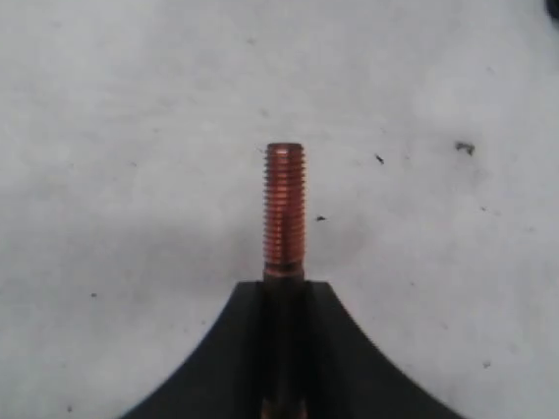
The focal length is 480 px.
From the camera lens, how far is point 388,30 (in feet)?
0.571

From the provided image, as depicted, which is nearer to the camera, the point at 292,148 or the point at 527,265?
the point at 292,148

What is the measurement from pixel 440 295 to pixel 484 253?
0.083 feet

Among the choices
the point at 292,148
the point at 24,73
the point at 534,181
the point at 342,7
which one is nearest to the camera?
the point at 292,148

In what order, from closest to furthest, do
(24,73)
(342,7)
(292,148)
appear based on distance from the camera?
1. (292,148)
2. (24,73)
3. (342,7)

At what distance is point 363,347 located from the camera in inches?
3.41

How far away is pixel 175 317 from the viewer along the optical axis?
0.529 ft

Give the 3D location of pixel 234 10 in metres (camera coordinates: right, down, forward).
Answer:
(-0.015, -0.066, 0.158)

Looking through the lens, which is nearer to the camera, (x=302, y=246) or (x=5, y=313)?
(x=302, y=246)

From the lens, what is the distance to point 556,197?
20.2 cm

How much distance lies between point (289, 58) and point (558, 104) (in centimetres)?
11.6

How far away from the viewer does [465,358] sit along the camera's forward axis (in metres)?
0.196

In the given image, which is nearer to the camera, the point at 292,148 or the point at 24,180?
the point at 292,148

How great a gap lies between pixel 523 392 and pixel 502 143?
0.103 m

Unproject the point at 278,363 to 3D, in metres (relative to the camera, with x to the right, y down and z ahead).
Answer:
(0.000, 0.033, 0.105)

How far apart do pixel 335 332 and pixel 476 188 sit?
4.88 inches

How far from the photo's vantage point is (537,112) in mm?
196

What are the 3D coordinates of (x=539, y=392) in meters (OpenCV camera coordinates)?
(0.108, 0.076, 0.208)

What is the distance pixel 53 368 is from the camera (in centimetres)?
15.2

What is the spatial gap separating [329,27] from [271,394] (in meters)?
0.122

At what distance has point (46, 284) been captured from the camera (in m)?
0.149

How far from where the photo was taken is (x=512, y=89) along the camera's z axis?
19.2cm
